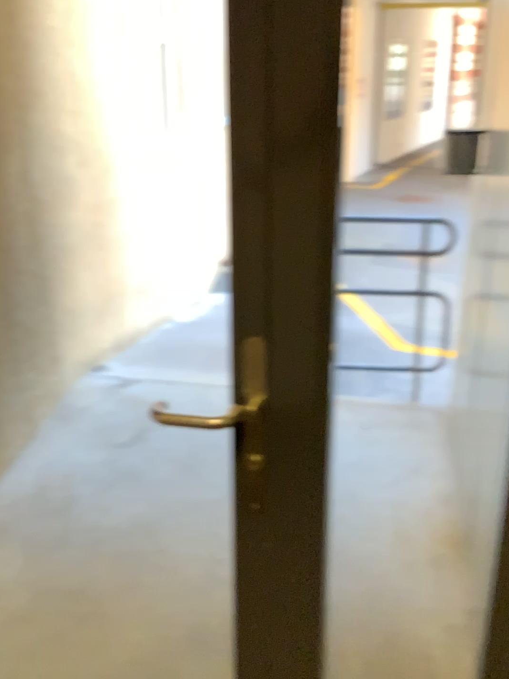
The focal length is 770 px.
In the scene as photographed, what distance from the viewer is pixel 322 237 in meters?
1.03

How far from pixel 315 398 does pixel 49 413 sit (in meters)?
2.68

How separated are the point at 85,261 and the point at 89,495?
1.38m

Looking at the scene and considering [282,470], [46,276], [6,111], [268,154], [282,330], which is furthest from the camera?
[46,276]

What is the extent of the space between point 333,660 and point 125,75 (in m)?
2.46

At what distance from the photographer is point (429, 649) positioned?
213 centimetres

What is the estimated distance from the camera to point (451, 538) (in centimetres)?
260

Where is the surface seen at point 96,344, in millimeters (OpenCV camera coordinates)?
(-796, 28, 3949)

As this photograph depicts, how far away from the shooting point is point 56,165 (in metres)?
3.72

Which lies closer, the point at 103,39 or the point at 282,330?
the point at 282,330

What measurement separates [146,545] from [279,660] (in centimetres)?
139

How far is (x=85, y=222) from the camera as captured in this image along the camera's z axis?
3.84 meters

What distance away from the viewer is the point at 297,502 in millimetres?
1190

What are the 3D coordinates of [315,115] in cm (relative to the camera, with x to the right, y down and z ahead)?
(8, -28, 98)

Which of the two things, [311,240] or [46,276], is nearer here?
[311,240]

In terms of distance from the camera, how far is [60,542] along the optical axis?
263 centimetres

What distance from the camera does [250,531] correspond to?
1.20 m

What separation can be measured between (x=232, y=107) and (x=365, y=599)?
180 centimetres

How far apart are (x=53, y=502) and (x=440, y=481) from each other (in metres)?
1.42

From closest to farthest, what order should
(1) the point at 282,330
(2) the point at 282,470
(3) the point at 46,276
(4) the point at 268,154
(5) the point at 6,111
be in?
(4) the point at 268,154
(1) the point at 282,330
(2) the point at 282,470
(5) the point at 6,111
(3) the point at 46,276

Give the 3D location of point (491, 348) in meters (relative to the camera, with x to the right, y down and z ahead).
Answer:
(0.61, 0.02, 1.96)

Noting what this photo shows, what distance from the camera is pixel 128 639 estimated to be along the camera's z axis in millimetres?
2179
